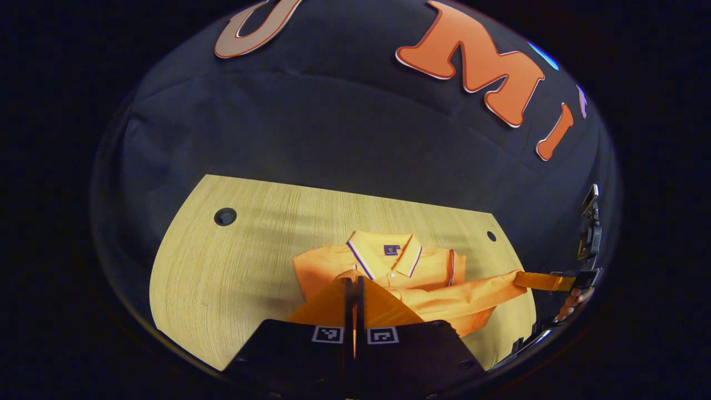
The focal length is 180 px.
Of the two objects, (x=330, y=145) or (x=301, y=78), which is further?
(x=330, y=145)

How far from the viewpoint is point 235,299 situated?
21.3 centimetres

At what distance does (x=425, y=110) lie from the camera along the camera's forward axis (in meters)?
0.286

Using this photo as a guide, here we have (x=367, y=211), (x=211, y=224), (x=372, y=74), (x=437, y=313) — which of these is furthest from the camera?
(x=367, y=211)

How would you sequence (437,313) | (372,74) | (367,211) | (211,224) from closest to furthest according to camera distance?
(437,313) → (372,74) → (211,224) → (367,211)

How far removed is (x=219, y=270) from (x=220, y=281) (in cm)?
2.8

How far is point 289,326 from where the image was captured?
6.2 centimetres

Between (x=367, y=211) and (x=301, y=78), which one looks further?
(x=367, y=211)

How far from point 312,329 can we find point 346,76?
0.366 metres

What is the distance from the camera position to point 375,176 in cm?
45.1

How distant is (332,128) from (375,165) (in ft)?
0.484

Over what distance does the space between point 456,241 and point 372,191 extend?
12.26 inches

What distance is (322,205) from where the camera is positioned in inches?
17.64

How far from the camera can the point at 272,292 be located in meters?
0.253

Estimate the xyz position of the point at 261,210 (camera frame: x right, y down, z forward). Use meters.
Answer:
(-0.227, 0.021, 0.386)

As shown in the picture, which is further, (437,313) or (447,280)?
(447,280)

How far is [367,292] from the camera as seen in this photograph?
0.366 ft

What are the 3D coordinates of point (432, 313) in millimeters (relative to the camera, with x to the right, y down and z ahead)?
(106, 170, 182)

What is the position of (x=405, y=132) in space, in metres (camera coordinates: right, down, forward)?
(0.106, -0.169, 0.336)

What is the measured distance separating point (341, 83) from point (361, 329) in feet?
1.202

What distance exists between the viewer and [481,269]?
1.302 ft

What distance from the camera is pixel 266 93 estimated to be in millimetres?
247

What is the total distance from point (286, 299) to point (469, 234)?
57.7 centimetres
